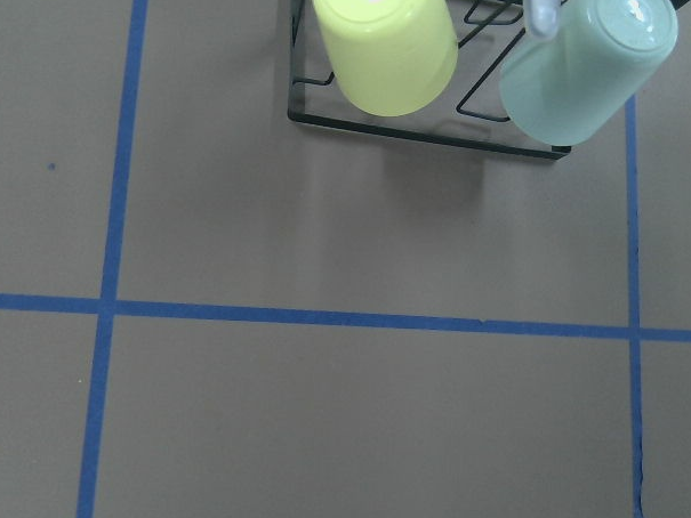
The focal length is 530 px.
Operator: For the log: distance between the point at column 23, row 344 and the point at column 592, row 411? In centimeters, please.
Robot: 40.1
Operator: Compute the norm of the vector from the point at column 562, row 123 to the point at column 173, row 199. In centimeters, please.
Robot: 25.5
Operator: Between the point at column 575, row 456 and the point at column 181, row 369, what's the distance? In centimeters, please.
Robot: 29.2
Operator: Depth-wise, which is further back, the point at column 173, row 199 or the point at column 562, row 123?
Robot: point at column 173, row 199
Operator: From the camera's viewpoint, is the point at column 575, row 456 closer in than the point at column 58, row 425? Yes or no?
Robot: no
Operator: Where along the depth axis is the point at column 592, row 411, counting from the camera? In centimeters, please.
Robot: 39.6
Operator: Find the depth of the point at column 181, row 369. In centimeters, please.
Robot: 35.4
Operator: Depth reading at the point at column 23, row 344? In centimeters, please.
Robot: 34.0
